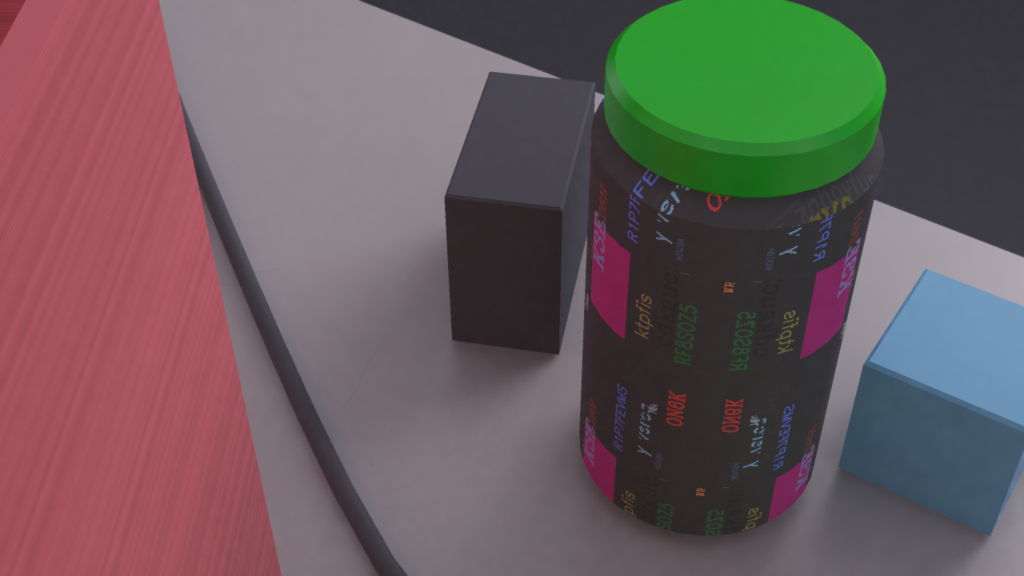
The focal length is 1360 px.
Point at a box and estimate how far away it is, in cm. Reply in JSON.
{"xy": [519, 212], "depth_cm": 39.3}
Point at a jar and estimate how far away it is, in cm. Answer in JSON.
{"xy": [722, 255], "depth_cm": 30.3}
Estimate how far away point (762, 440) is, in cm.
34.8
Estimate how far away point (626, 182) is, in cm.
30.7
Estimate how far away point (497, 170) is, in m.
0.402
